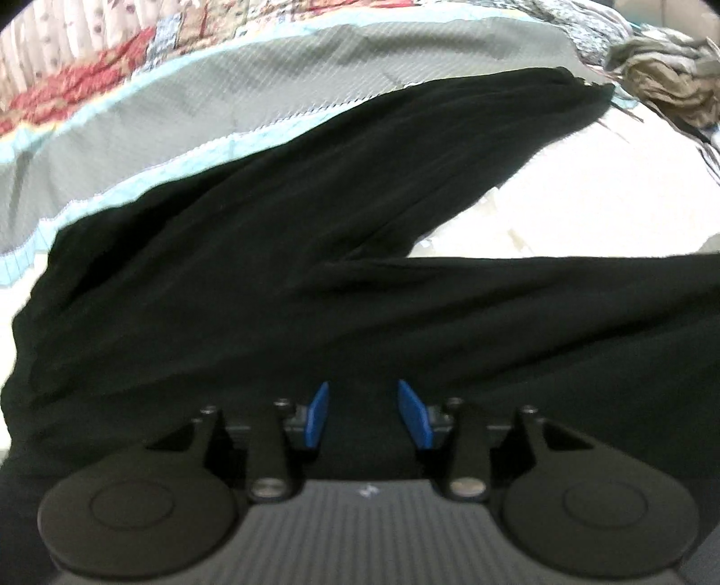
What depth would a depth sensor at the camera report for the surface at (x=349, y=526)? Reply in plain English.
The camera is 5.0 cm from the surface at (x=349, y=526).
What depth would a depth sensor at the camera report for the surface at (x=455, y=101)? Reply in plain English.
The camera is 30.8 cm from the surface at (x=455, y=101).
What depth would a depth sensor at the camera report for the surface at (x=295, y=121)? Reply in plain English.
The camera is 35.1 cm from the surface at (x=295, y=121).
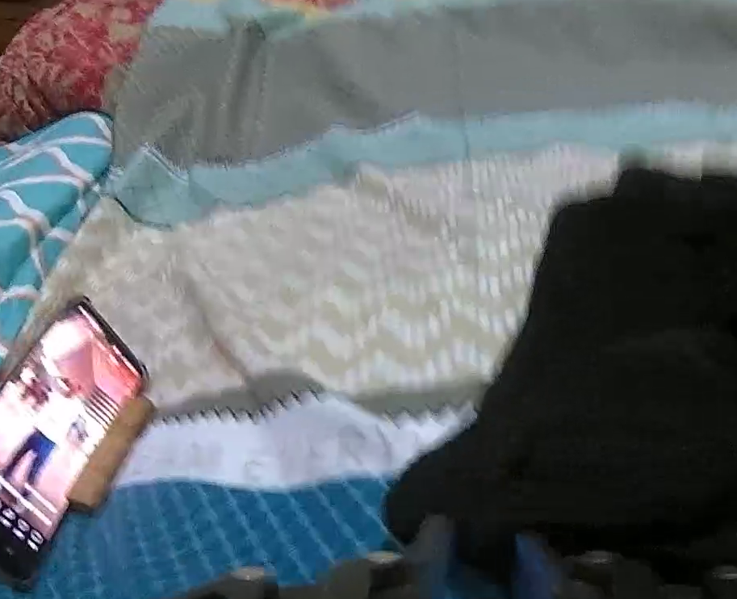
What depth would a depth sensor at the camera report for the surface at (x=39, y=129)? Reply in plain English.
The camera is 70.1 cm from the surface at (x=39, y=129).
What depth would a depth sensor at the camera report for the surface at (x=507, y=295)? Reply in plain English.
The camera is 33.5 cm from the surface at (x=507, y=295).
What depth would a depth sensor at the camera report for the surface at (x=437, y=183)? Reply in plain English.
The camera is 47.3 cm from the surface at (x=437, y=183).
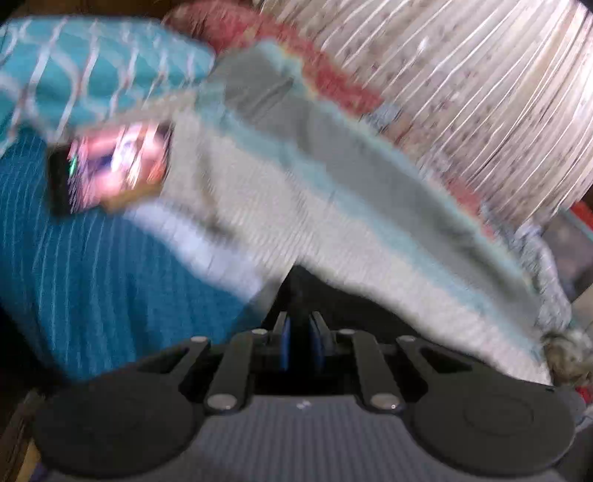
What depth would a depth sensor at the camera report for the surface at (x=305, y=258)? Reply in plain English.
The camera is 32.8 cm from the surface at (x=305, y=258).
What depth would a depth sensor at the camera report for the surface at (x=349, y=424)? Reply in plain English.
The camera is 5.2 cm from the surface at (x=349, y=424).
What depth would a depth sensor at the camera report for the surface at (x=331, y=123)? Reply in plain English.
The camera is 66.1 cm from the surface at (x=331, y=123).
